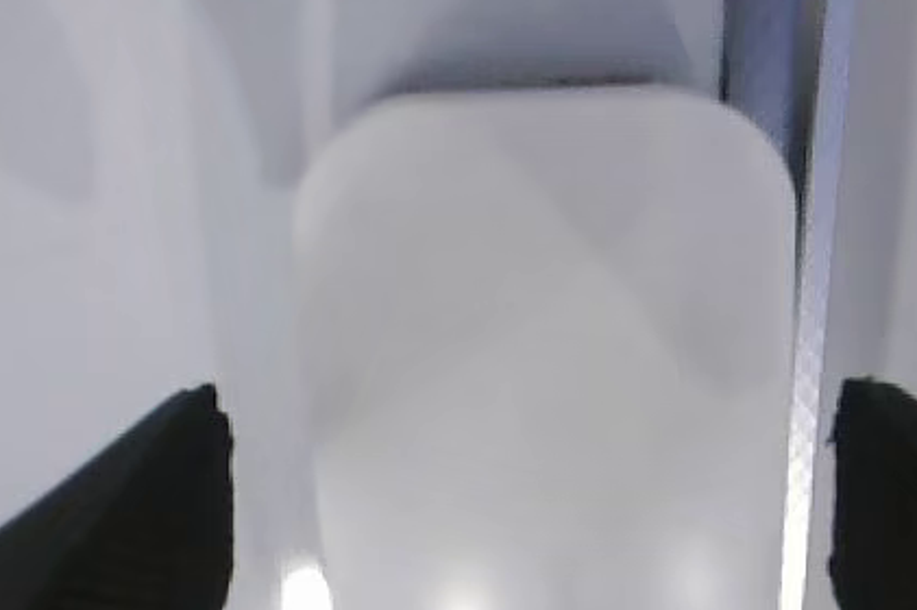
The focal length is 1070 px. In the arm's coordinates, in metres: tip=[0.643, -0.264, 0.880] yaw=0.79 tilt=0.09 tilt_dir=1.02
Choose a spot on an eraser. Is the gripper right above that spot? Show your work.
Eraser: pixel (547, 443)
Spot straight below the gripper: (520, 394)
Offset right in the image ~ 0.003 m
Offset up in the image ~ -0.007 m
Image right, in the arm's axes = (cos(yaw), sin(yaw)) = (cos(0.79), sin(0.79)) = (0.704, 0.710)
Image up, in the arm's axes = (-sin(yaw), cos(yaw)) = (-0.710, 0.704)
Move = offset right * image right + offset up * image up = 0.003 * (0.704, 0.710) + (-0.007) * (-0.710, 0.704) = (0.007, -0.003) m
Goal = tip + move = (0.643, -0.264) + (0.007, -0.003) = (0.650, -0.267) m
Length of the move = sqrt(0.007**2 + (-0.003)**2) = 0.008 m
Lined up (within 0.02 m)? 0.008 < 0.02, so yes
